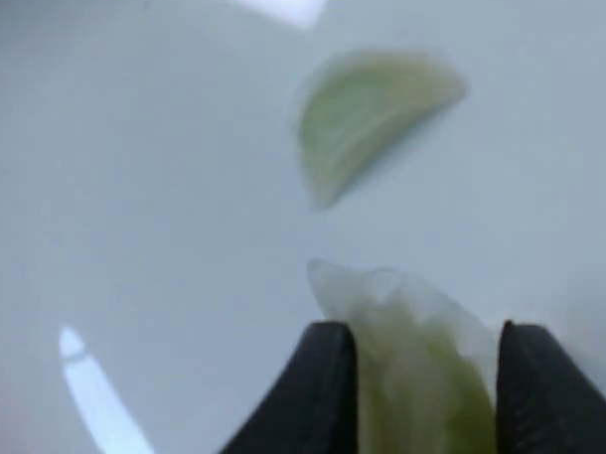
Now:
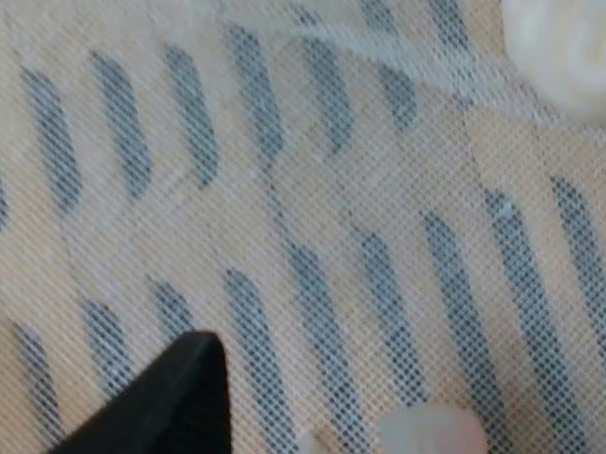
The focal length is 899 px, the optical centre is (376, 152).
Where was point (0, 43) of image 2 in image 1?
out of view
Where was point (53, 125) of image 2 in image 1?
out of view
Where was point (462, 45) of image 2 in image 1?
out of view
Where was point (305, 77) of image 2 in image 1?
out of view
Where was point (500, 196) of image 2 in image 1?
out of view
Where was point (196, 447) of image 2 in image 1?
on the gripper
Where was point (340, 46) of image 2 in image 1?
out of view
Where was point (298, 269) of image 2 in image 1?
out of view
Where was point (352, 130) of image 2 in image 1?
out of view
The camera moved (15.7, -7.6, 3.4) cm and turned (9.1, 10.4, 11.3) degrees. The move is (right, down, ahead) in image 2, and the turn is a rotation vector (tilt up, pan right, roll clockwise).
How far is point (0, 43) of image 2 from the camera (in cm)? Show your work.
Match in image 1: out of view, so can't triangulate
Depth by eye ≈ 17.8 cm
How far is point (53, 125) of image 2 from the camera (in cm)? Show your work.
Match in image 1: out of view, so can't triangulate
Depth by eye ≈ 17.7 cm
